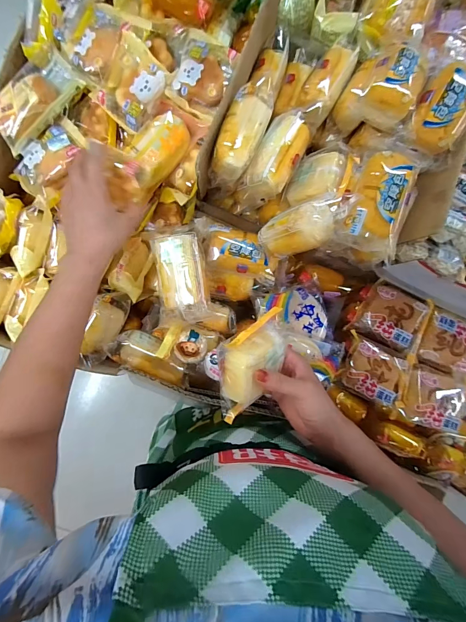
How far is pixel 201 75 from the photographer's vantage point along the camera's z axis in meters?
0.450

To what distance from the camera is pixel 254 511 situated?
0.247 m

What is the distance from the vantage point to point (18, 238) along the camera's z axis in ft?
1.503

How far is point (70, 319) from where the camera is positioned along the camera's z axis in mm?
358

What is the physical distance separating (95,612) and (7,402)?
204mm

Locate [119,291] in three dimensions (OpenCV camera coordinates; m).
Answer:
(-0.169, -0.030, 0.490)

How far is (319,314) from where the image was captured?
0.511 m

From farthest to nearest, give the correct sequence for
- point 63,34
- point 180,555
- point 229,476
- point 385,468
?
point 63,34 → point 385,468 → point 229,476 → point 180,555

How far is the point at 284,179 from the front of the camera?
0.426 meters

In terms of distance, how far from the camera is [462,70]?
38.8 centimetres

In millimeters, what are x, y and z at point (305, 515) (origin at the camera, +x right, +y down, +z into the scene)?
(51, 146, 242)

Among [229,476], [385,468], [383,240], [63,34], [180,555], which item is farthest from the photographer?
[63,34]

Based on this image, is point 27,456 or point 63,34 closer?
point 27,456

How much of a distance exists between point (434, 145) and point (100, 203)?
1.353 feet

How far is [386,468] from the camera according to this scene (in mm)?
362

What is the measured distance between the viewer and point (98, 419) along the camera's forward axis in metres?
1.386

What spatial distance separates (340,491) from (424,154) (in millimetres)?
396

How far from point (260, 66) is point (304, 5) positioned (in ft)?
0.367

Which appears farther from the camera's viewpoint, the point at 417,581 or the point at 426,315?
the point at 426,315

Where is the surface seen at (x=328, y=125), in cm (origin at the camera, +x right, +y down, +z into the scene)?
(14.4, -27.9, 49.6)

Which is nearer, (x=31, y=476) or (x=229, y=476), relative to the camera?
(x=229, y=476)

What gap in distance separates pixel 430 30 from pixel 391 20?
0.194 feet

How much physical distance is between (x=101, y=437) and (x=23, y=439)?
1.210 meters
